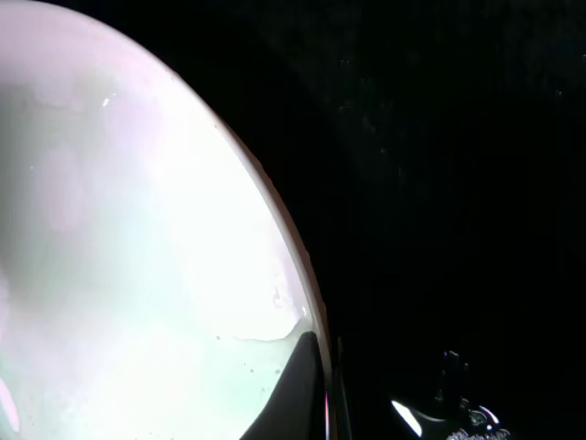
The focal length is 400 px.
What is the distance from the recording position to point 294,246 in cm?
9.5

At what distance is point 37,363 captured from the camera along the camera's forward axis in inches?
5.82

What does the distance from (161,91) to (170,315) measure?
0.209ft

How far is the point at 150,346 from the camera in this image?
12.5cm

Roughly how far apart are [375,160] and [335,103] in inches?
0.65

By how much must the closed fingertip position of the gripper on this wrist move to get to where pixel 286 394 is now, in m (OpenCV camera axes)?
(-0.007, -0.004, -0.025)

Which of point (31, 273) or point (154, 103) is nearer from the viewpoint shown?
point (154, 103)

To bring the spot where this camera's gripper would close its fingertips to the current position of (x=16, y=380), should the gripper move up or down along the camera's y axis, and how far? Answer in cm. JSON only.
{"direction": "down", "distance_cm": 2.5}

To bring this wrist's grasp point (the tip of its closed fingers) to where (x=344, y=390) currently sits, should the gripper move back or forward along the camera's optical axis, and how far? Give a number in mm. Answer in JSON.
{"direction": "back", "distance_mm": 20}

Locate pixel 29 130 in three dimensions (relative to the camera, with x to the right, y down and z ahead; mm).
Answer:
(-83, -28, 130)

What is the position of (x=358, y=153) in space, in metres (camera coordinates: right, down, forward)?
(0.015, -0.016, 0.092)

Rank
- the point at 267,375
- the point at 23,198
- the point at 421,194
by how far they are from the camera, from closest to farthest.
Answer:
the point at 421,194 → the point at 267,375 → the point at 23,198

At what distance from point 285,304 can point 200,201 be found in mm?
35

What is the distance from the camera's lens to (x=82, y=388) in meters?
0.140

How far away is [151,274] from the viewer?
0.391 ft

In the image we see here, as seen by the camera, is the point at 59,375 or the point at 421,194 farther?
the point at 59,375

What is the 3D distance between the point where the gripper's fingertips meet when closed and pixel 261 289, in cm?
2.3

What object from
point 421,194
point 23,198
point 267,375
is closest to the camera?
point 421,194

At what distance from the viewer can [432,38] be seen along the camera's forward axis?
0.267 feet

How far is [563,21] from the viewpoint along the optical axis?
0.071m

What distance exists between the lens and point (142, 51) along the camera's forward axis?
0.348 ft

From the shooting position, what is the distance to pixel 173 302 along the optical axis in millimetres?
118

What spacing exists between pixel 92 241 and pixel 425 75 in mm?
107

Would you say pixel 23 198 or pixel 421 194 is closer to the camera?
pixel 421 194

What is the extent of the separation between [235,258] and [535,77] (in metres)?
0.080

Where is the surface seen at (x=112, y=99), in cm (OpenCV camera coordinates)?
(-5.0, -3.3, 11.2)

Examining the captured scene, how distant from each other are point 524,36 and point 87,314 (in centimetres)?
14.4
